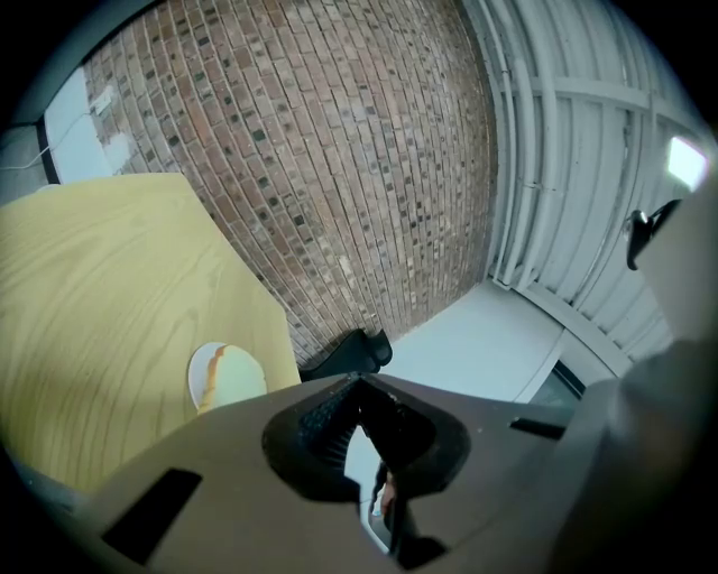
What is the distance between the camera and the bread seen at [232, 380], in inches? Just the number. 8.9
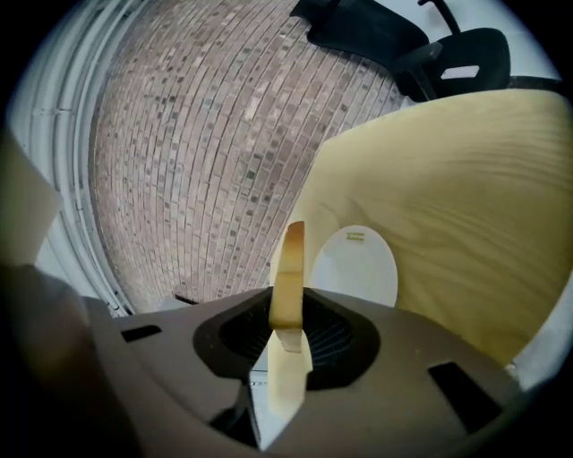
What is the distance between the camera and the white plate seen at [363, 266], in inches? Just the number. 5.9
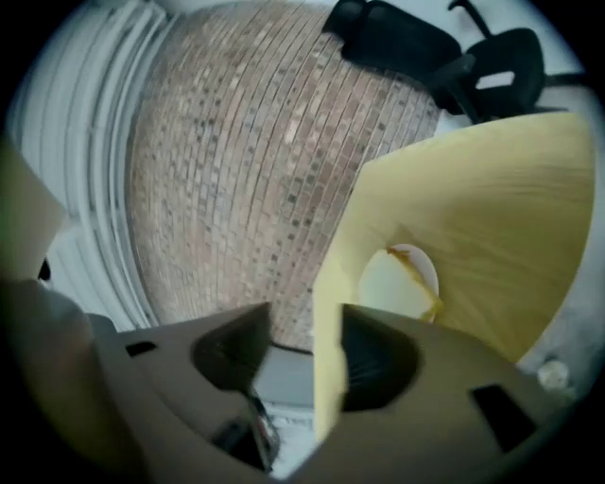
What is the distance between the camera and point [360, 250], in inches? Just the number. 14.1
